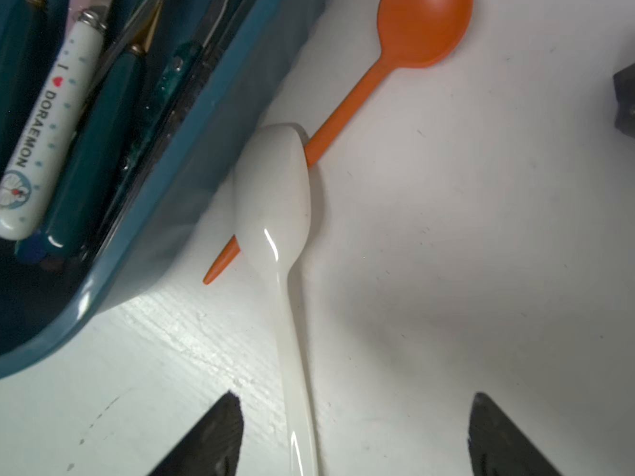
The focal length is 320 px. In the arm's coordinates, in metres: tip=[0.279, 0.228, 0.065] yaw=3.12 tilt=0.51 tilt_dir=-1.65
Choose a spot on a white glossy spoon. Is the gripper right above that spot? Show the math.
White glossy spoon: at (270, 171)
Where the gripper would land: (341, 347)
Offset right in the picture ≈ -0.032 m
Offset up in the picture ≈ 0.075 m
Picture right, in the arm's axes = (cos(yaw), sin(yaw)) = (cos(3.12), sin(3.12)) = (-1.000, 0.022)
Picture up, in the arm's axes = (-sin(yaw), cos(yaw)) = (-0.022, -1.000)
Move = offset right × picture right + offset up × picture up = -0.032 × (-1.000, 0.022) + 0.075 × (-0.022, -1.000) = (0.030, -0.076) m
Target = tip + move = (0.279, 0.228) + (0.030, -0.076) = (0.309, 0.152) m
Distance to move = √(0.030² + (-0.076)²) = 0.082 m
Lined up (within 0.02 m)? 0.082 ≥ 0.02, so no
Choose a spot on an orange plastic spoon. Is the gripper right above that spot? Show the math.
Orange plastic spoon: at (426, 1)
Where the gripper would land: (341, 347)
Offset right in the picture ≈ 0.035 m
Offset up in the picture ≈ 0.146 m
Picture right, in the arm's axes = (cos(yaw), sin(yaw)) = (cos(3.12), sin(3.12)) = (-1.000, 0.022)
Picture up, in the arm's axes = (-sin(yaw), cos(yaw)) = (-0.022, -1.000)
Move = offset right × picture right + offset up × picture up = 0.035 × (-1.000, 0.022) + 0.146 × (-0.022, -1.000) = (-0.038, -0.145) m
Target = tip + move = (0.279, 0.228) + (-0.038, -0.145) = (0.241, 0.083) m
Distance to move = √((-0.038)² + (-0.145)²) = 0.150 m
Lined up (within 0.02 m)? 0.150 ≥ 0.02, so no
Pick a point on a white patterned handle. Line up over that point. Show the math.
White patterned handle: at (25, 190)
Where the gripper would land: (341, 347)
Offset right in the picture ≈ -0.119 m
Offset up in the picture ≈ 0.063 m
Picture right, in the arm's axes = (cos(yaw), sin(yaw)) = (cos(3.12), sin(3.12)) = (-1.000, 0.022)
Picture up, in the arm's axes = (-sin(yaw), cos(yaw)) = (-0.022, -1.000)
Move = offset right × picture right + offset up × picture up = -0.119 × (-1.000, 0.022) + 0.063 × (-0.022, -1.000) = (0.118, -0.066) m
Target = tip + move = (0.279, 0.228) + (0.118, -0.066) = (0.397, 0.162) m
Distance to move = √(0.118² + (-0.066)²) = 0.135 m
Already lined up (within 0.02 m)? 0.135 ≥ 0.02, so no
